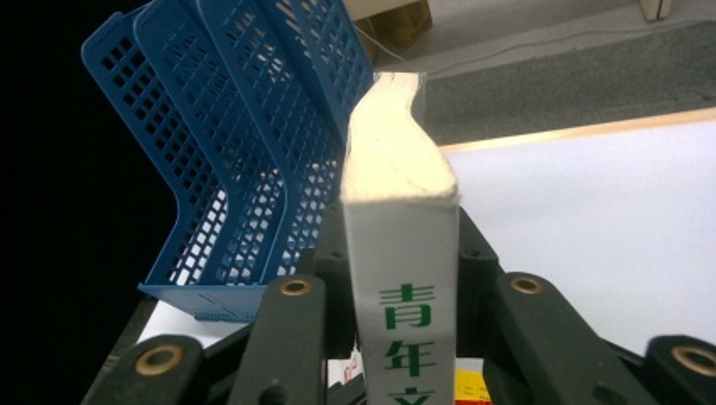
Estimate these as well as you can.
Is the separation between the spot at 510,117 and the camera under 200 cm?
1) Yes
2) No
1
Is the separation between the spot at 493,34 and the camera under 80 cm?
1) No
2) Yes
1
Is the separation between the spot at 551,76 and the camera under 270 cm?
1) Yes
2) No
1
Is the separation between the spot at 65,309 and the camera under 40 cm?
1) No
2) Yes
1
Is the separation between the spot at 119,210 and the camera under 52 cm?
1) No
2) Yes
1
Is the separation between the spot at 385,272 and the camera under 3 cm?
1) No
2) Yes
1
